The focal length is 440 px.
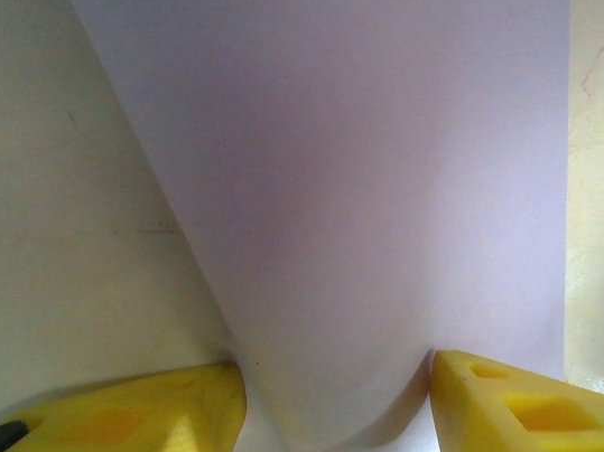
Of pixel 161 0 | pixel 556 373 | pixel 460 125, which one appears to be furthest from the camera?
pixel 556 373

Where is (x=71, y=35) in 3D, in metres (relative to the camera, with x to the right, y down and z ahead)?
(-0.030, -0.025, 0.058)

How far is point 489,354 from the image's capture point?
127 mm

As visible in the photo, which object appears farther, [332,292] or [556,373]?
[556,373]

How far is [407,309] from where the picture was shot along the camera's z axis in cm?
10.5

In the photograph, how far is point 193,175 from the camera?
0.235ft

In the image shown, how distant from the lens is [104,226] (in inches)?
2.73

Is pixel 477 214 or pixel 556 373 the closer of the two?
pixel 477 214

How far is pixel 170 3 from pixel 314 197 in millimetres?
40

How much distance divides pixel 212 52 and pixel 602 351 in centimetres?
17.1

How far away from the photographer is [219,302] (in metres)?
0.083

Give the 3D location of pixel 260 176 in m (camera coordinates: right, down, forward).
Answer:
(-0.007, -0.009, 0.076)

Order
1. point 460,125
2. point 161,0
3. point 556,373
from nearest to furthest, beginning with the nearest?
1. point 161,0
2. point 460,125
3. point 556,373

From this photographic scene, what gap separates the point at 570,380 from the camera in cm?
15.6

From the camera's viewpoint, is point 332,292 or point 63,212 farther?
point 332,292

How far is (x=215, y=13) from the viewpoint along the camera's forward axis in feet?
0.208

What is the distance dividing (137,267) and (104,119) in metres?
0.025

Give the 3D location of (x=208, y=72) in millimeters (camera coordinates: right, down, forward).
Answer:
(-14, -23, 66)

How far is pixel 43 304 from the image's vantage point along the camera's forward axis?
0.231 feet

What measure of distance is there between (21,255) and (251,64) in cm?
4.5

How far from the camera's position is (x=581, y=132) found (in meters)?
0.106

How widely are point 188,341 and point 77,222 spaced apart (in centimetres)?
3.0

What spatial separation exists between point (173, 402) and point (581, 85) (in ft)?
0.361
